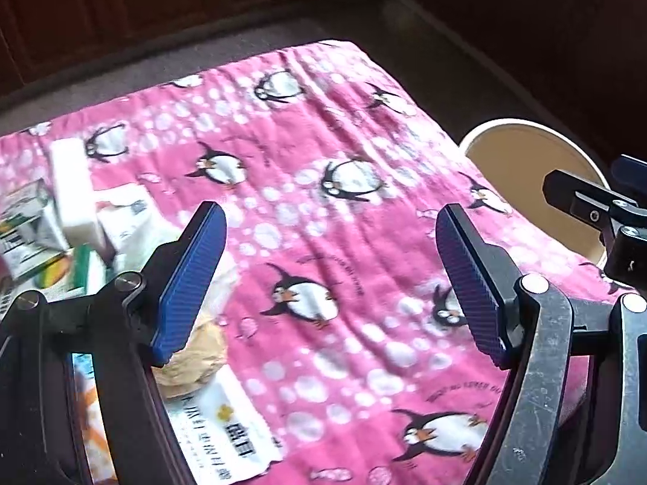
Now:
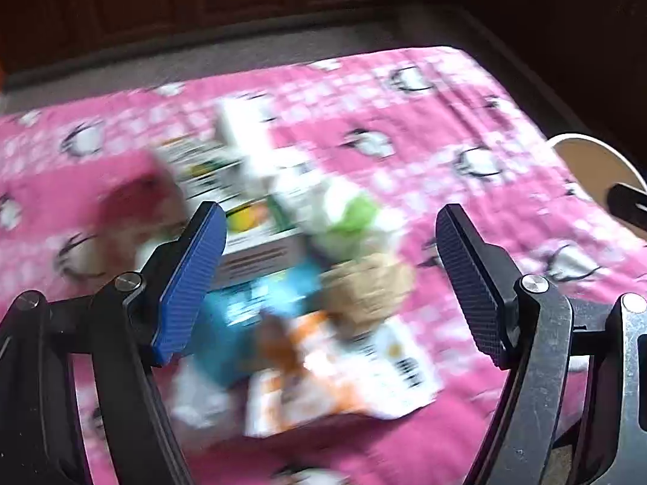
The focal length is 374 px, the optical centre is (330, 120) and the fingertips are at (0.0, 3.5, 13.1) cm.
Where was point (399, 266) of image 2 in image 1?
[207, 325]
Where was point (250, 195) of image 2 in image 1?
[56, 248]
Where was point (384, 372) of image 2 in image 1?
[214, 436]
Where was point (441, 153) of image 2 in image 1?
[305, 172]
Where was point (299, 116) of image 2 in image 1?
[149, 146]
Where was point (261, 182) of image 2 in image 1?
[72, 232]
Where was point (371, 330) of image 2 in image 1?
[193, 390]
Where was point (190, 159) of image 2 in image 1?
[6, 214]
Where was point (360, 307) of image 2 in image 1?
[162, 369]
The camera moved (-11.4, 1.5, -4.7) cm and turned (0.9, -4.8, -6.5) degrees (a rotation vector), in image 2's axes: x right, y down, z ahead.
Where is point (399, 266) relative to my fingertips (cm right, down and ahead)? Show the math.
Same point in image 1: (207, 325)
Lens distortion: too large to triangulate
Estimated depth ≈ 22.7 cm
Right of the camera ≈ 4.4 cm
Down from the camera ≈ 9.5 cm
From the fingertips = (right, down, depth) - fingertips = (4.4, 9.5, 22.7) - (0.0, 3.5, 13.1) = (4.4, 6.0, 9.6) cm
Between the fingers? no
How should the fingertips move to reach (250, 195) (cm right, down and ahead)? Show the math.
Same point in image 1: (56, 248)
Lens distortion: too large to triangulate
Estimated depth ≈ 23.9 cm
Right of the camera ≈ -5.3 cm
Down from the camera ≈ 4.9 cm
From the fingertips = (right, down, depth) - fingertips = (-5.3, 4.9, 23.9) - (0.0, 3.5, 13.1) = (-5.3, 1.4, 10.8) cm
Between the fingers? no
